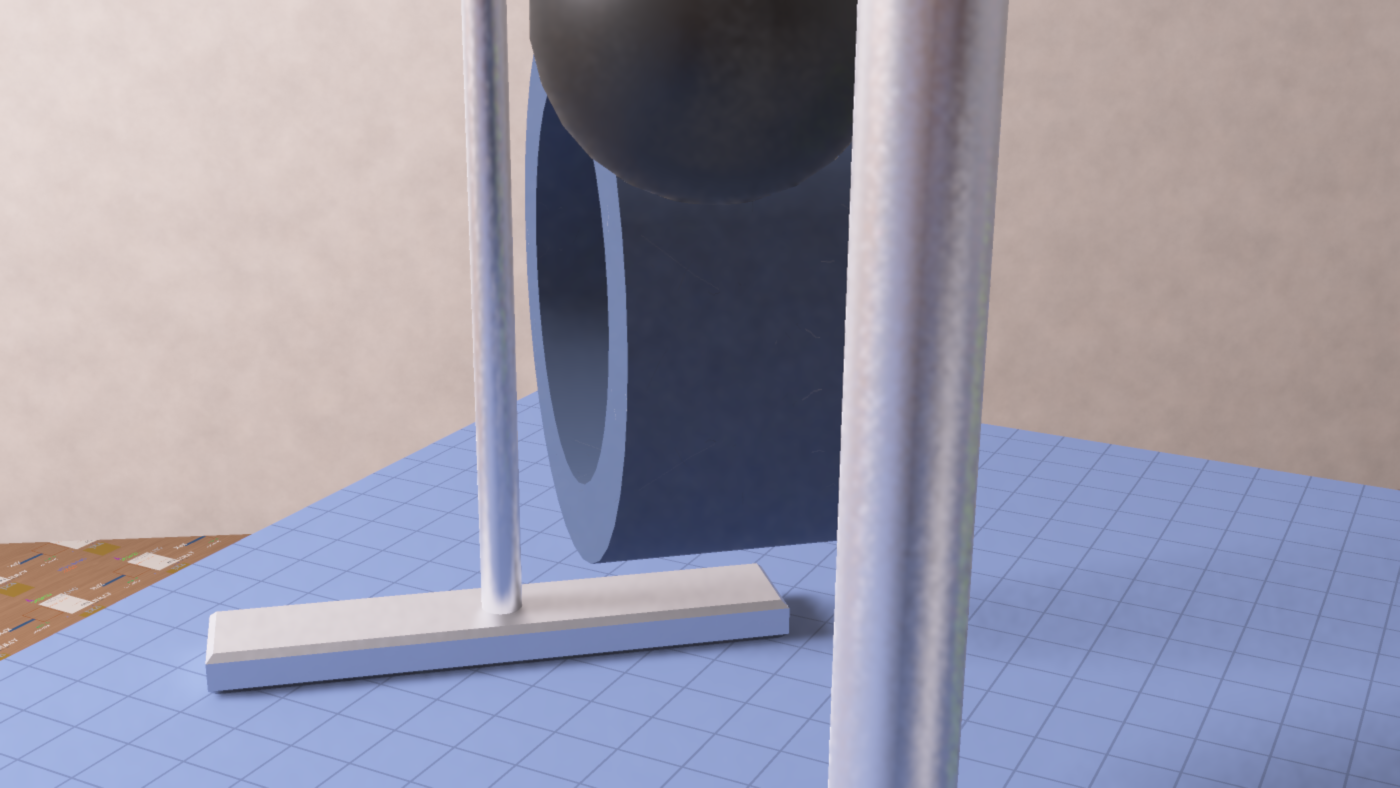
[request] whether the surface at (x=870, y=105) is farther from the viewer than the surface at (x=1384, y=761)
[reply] no
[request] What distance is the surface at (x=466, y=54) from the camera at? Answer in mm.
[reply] 416
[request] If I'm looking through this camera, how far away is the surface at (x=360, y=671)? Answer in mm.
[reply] 447
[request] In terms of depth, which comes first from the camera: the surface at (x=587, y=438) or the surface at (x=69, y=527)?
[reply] surface at (x=587, y=438)
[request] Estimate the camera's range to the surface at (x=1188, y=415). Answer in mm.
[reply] 2766
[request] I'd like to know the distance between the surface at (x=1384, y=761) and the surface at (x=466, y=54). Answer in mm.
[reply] 290
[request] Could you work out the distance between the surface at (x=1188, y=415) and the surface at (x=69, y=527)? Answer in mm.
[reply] 1817
